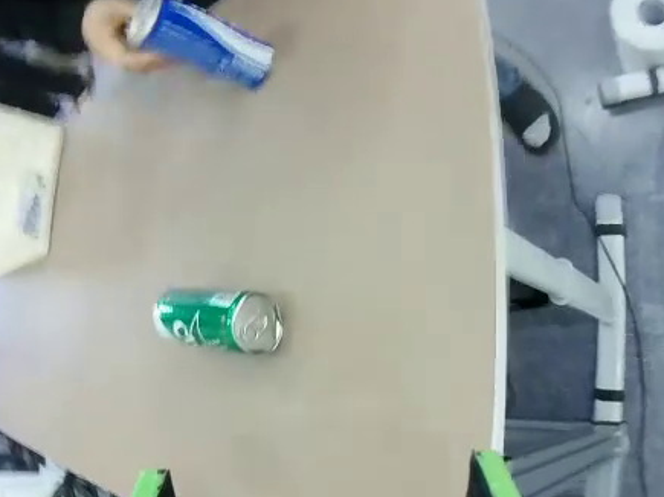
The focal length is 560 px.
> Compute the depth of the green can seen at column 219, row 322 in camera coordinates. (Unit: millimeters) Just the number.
416
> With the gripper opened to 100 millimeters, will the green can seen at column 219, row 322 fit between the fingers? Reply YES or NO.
YES
